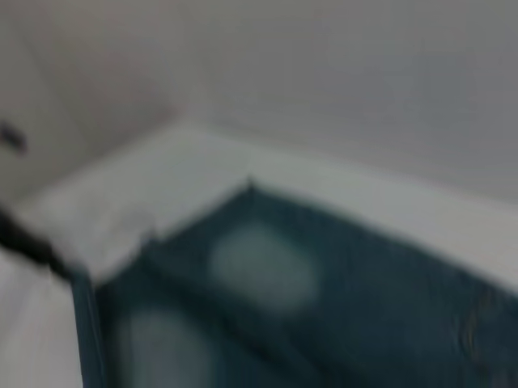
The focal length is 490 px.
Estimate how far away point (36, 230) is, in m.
0.772
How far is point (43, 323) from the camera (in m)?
0.569
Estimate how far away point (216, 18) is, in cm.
69.4
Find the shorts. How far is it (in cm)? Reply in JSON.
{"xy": [324, 316], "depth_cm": 44.4}
